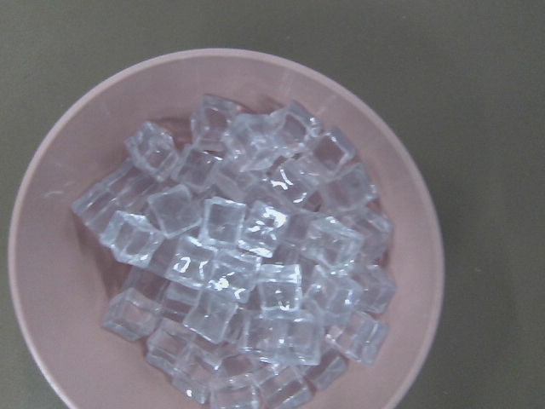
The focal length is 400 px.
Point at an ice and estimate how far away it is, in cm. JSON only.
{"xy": [131, 238], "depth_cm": 21.1}
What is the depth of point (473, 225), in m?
0.271
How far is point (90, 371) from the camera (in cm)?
19.9
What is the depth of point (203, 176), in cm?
21.5
